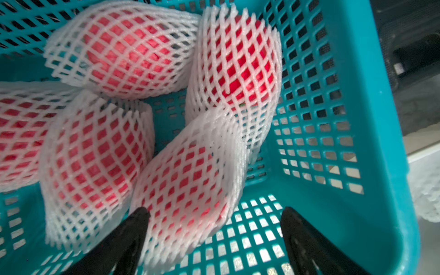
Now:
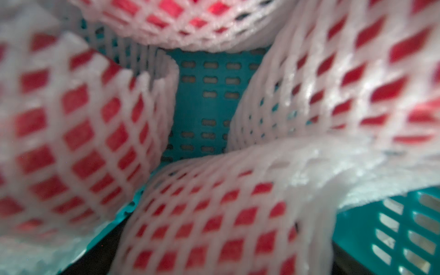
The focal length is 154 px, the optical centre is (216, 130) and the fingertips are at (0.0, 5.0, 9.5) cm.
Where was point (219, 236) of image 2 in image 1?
[180, 166]
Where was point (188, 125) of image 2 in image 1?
[165, 136]
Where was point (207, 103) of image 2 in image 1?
[172, 120]
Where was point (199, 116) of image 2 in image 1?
[170, 129]
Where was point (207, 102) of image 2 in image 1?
[173, 120]
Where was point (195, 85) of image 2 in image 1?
[164, 112]
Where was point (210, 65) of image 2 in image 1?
[169, 100]
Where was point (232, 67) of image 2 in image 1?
[181, 98]
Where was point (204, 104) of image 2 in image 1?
[171, 121]
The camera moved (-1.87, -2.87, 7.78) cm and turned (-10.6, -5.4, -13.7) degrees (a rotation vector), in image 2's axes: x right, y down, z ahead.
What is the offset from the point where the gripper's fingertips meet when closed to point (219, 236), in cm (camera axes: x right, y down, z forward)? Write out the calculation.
In image 1: (180, 166)
Lens distortion: small
With the camera's turn undone = (180, 166) rotated by (10.6, 5.4, 13.7) degrees = (192, 129)
Parallax in y = 129 - 236 = -107 px
Pixels from centre = 129 - 130 = -1 px
Depth = (focal length * move down - pixels from centre * move ahead) / parallax = (154 * (-2.87) - (-1) * 7.78) / (-107) = (-441.98 - (-7.78)) / (-107) = -434.2 / (-107) = 4.1 cm
Right of the camera ~ 0.1 cm
Down from the camera ~ 2.6 cm
From the fingertips = (right, down, depth) - fingertips = (0.1, 2.6, 4.1) - (0.0, 5.0, 9.5) = (0.1, -2.4, -5.4) cm
Is that point where the fingertips would close? no
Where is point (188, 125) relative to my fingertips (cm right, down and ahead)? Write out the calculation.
In image 1: (165, 136)
Lens distortion: small, but non-square pixels can throw off triangulation
Depth ~ 10.9 cm
Right of the camera = (x - centre x) * depth / focal length = (188 - 216) * 10.9 / 154 = -2.0 cm
Down from the camera = (y - centre y) * depth / focal length = (125 - 130) * 10.9 / 154 = -0.4 cm
From the fingertips = (right, down, depth) - fingertips = (-2.0, -0.4, 10.9) - (0.0, 5.0, 9.5) = (-2.0, -5.4, 1.4) cm
Is that point where the fingertips would close? no
